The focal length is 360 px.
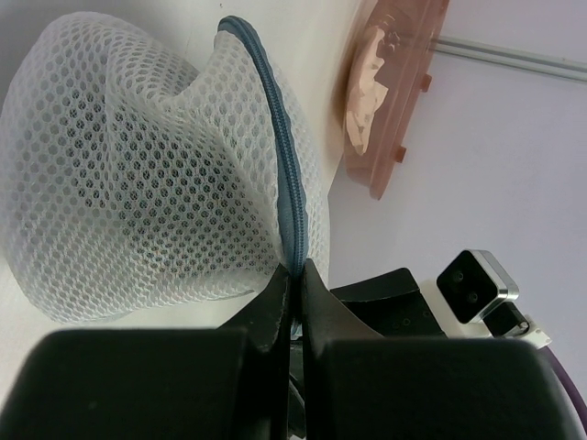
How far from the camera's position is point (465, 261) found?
0.841ft

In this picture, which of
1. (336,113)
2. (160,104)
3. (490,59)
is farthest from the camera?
(490,59)

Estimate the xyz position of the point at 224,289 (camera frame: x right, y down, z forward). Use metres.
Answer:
(-0.030, 0.027, 0.147)

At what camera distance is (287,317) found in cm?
8.7

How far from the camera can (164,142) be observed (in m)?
0.12

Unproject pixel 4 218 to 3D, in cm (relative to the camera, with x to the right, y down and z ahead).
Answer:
(-10.6, -0.1, 12.7)

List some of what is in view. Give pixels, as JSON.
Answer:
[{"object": "mesh", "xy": [138, 183]}]

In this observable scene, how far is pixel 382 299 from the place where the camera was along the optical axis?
0.816 feet

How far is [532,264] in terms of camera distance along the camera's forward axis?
749 mm

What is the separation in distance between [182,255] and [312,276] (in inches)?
2.07

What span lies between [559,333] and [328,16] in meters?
0.75

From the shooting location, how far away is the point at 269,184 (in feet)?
0.39

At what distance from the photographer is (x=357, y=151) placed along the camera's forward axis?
0.59 meters

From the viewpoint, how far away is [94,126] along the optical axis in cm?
12.5

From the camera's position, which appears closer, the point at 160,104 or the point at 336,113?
the point at 160,104

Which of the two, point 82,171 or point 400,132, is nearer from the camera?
point 82,171

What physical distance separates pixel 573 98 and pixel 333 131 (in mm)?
535

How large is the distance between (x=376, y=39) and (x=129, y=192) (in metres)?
0.58
